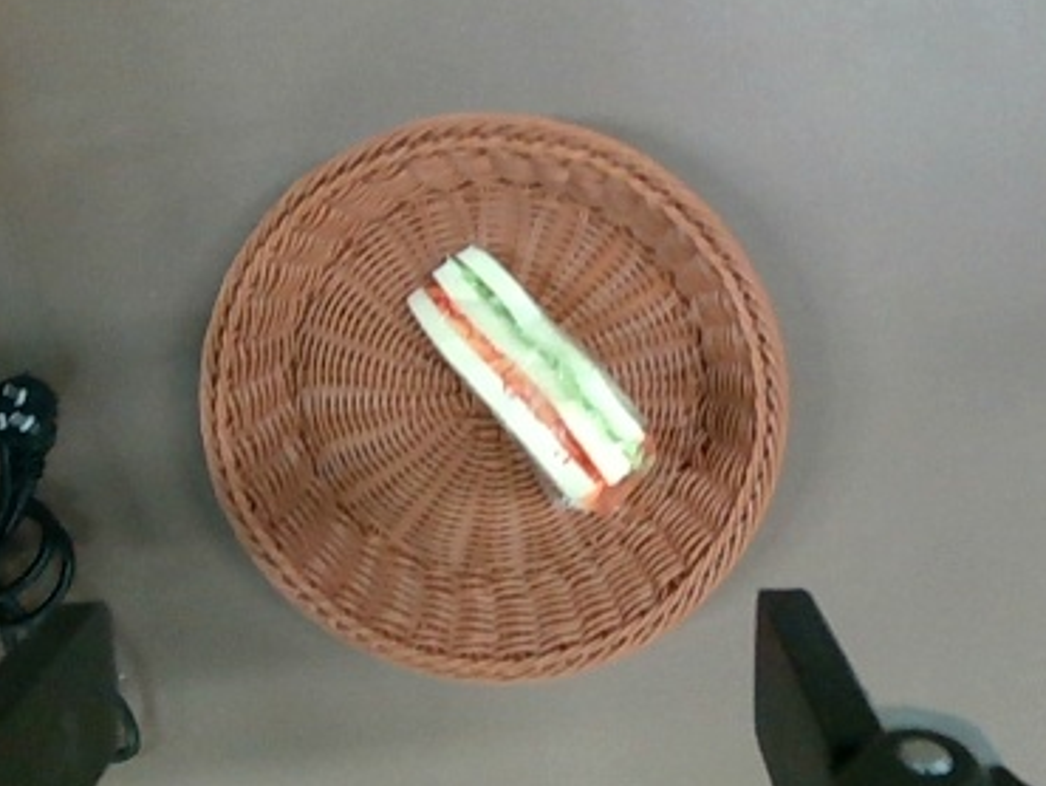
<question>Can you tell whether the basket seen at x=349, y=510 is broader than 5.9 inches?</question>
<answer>yep</answer>
